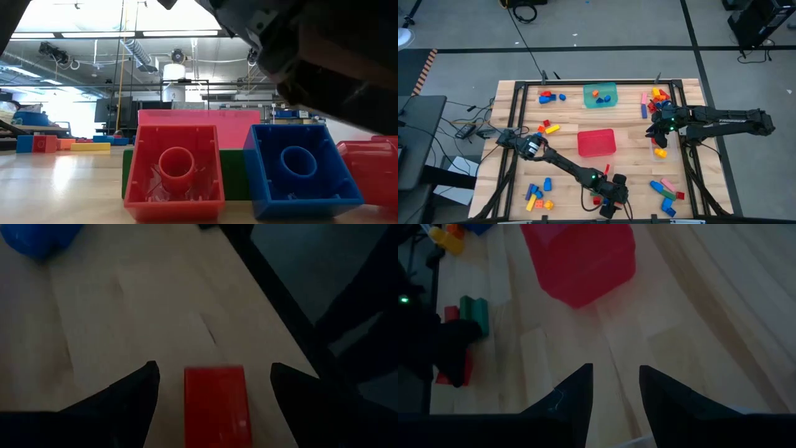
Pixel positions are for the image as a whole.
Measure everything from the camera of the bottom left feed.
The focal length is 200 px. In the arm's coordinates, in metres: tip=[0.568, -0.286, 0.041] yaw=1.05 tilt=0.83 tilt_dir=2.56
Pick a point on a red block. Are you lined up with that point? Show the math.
Red block: pixel (216, 404)
Going straight down, the gripper lands at: (219, 373)
Offset right in the image: about -0.003 m
Offset up in the image: about -0.018 m
Image right, in the arm's axes = (cos(yaw), sin(yaw)) = (cos(1.05), sin(1.05)) = (0.498, 0.867)
Image up, in the arm's axes = (-sin(yaw), cos(yaw)) = (-0.867, 0.498)
Move = offset right * image right + offset up * image up = -0.003 * (0.498, 0.867) + (-0.018) * (-0.867, 0.498) = (0.014, -0.012) m
New position = tip + move = (0.568, -0.286) + (0.014, -0.012) = (0.582, -0.298) m
Distance to move = sqrt(0.014^2 + (-0.012)^2) = 0.018 m
Lined up (within 0.02 m)? 0.018 < 0.02, so yes
